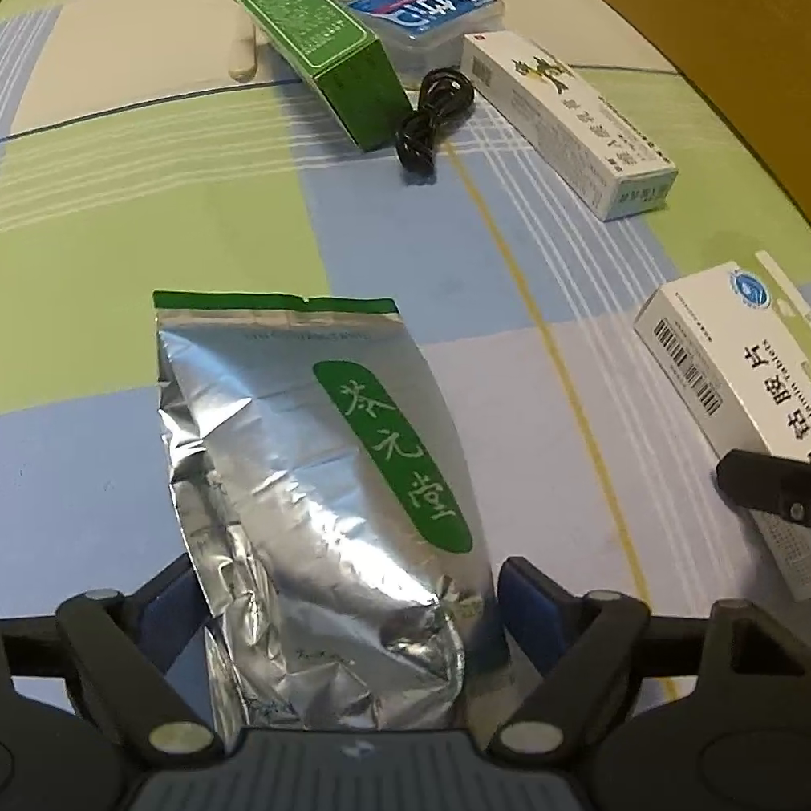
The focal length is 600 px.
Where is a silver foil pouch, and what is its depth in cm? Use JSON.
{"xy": [318, 472], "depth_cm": 12.9}
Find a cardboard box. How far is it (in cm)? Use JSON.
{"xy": [590, 143], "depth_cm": 21.7}
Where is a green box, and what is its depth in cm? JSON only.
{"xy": [309, 27], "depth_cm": 20.3}
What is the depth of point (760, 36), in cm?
22.0
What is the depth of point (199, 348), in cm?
14.3
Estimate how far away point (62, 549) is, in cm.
16.6
